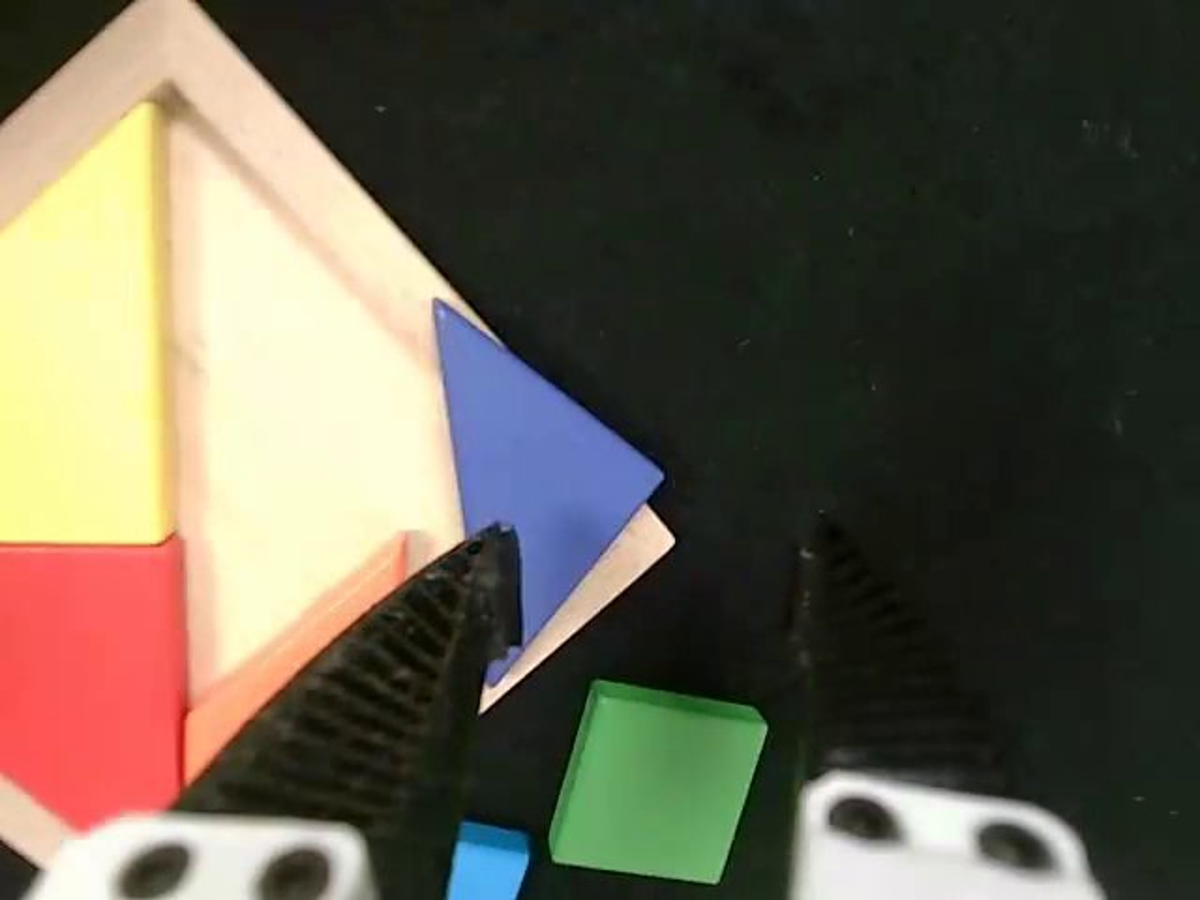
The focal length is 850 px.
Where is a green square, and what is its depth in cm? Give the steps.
Position in the image: (657, 777)
Edges: (566, 769), (745, 801)
Size in pixels = sqrt((745 - 566)^2 + (801 - 769)^2) = 182 px
Physical size: about 3.6 cm
Distance = focal length * physical size / size in pixels = 850 * 3.6 / 182 = 16.8 cm
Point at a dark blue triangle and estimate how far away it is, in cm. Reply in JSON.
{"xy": [535, 471], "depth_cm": 15.0}
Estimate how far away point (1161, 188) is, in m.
0.165
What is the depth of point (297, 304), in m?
0.143
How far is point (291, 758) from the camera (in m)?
0.086
